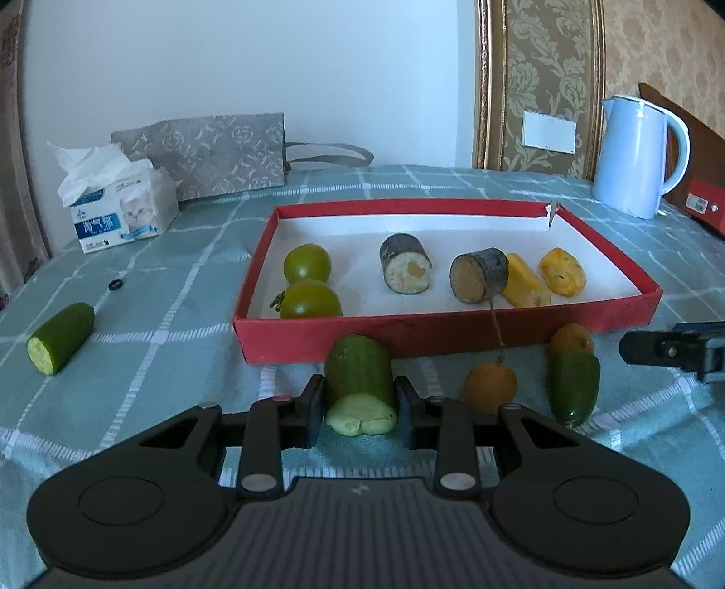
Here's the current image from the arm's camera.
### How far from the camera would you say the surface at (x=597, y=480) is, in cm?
5.1 cm

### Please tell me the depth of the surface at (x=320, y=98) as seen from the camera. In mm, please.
665 mm

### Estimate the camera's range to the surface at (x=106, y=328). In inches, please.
8.4 in

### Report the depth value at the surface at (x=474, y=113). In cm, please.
63.8 cm

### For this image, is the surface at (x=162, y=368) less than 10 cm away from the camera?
Nope

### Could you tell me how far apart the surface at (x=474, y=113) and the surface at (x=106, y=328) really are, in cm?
76.0 cm

